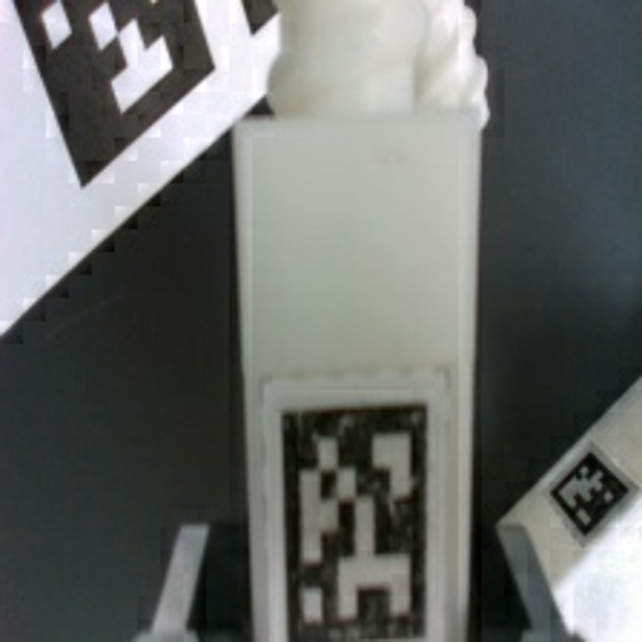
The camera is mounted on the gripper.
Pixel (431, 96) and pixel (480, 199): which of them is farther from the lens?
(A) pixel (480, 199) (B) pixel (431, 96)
(A)

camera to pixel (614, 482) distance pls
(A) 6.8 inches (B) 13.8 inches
(A)

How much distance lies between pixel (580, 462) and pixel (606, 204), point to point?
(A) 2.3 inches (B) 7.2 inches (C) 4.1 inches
(A)

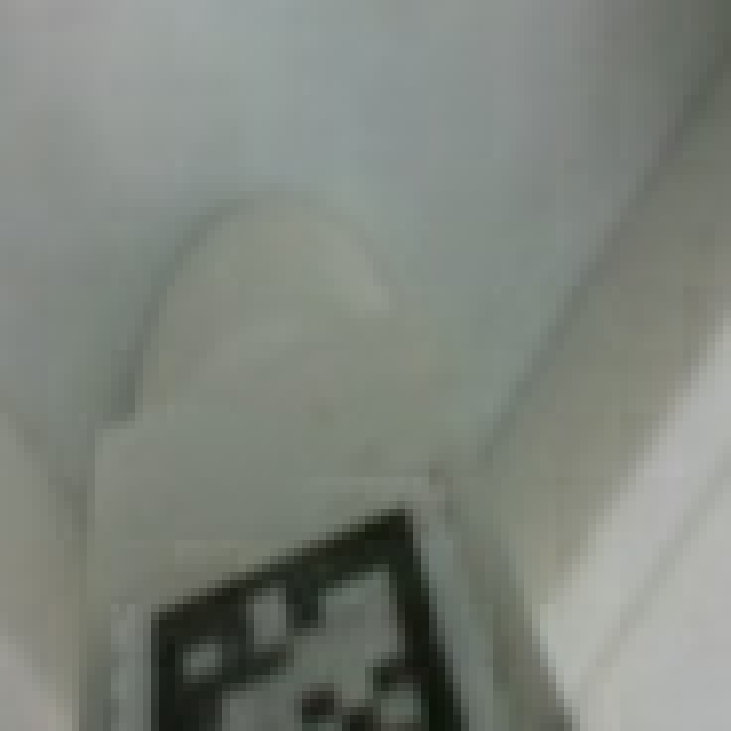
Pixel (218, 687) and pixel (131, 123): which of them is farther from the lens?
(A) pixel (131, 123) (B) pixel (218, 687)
(A)

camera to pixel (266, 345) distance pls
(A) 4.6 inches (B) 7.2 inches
(A)

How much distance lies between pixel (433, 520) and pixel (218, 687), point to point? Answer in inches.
0.7 inches

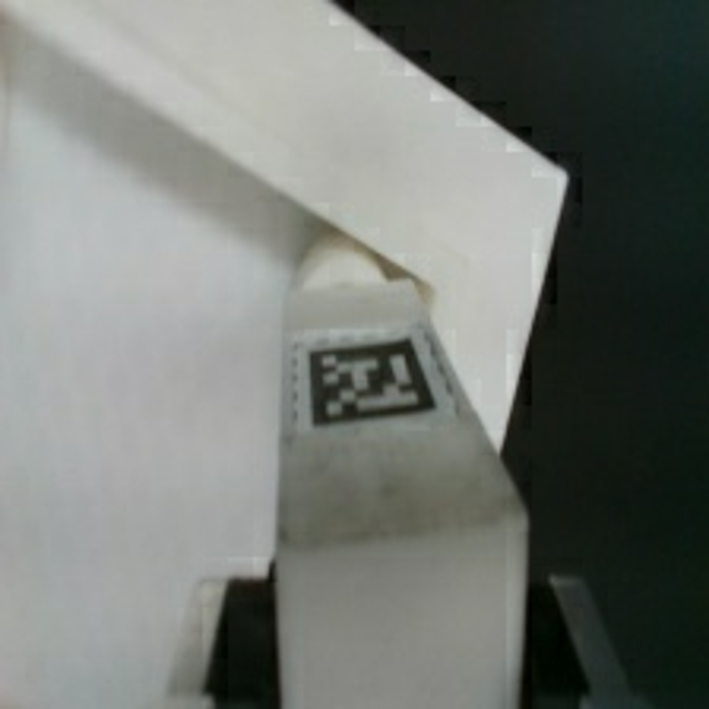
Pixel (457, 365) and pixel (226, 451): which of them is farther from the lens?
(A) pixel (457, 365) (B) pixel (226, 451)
(B)

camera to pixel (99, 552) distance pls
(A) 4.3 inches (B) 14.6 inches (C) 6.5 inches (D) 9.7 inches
(C)

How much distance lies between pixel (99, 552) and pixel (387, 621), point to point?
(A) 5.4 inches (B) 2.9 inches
(A)

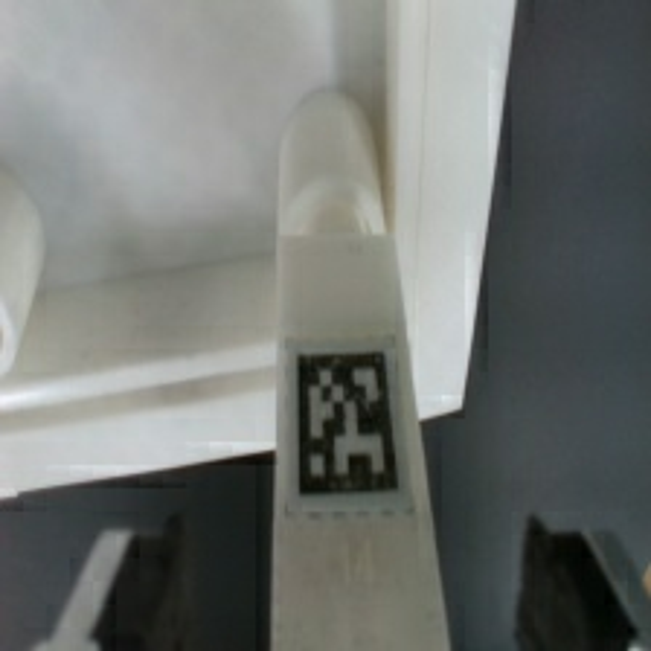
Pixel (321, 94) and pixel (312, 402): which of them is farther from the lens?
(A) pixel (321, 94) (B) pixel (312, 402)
(A)

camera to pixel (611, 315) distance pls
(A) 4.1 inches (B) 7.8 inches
(B)

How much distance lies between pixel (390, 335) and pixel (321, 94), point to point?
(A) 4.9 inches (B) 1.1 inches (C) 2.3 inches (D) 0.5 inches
(C)

